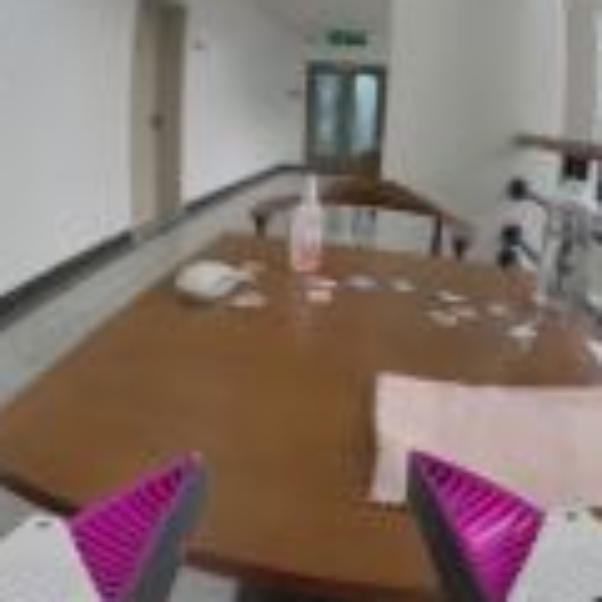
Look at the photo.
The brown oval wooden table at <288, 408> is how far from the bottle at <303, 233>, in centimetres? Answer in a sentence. In the real scene, the bottle at <303, 233> and the brown oval wooden table at <288, 408> are separated by 36.3 centimetres, point to point.
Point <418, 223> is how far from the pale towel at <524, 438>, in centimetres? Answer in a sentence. In the real scene, the pale towel at <524, 438> and point <418, 223> are separated by 165.1 centimetres, point to point.
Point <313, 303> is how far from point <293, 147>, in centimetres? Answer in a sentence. In the real scene, point <293, 147> and point <313, 303> are separated by 729.9 centimetres, point to point.
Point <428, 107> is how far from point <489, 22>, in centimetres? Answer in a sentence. In the real scene, point <489, 22> and point <428, 107> are separated by 47.8 centimetres, point to point.
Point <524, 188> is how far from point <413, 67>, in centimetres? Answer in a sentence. In the real scene, point <413, 67> and point <524, 188> are separated by 69.8 centimetres, point to point.
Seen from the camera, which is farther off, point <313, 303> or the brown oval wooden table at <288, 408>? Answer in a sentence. As for point <313, 303> and the brown oval wooden table at <288, 408>, the farther away is point <313, 303>.
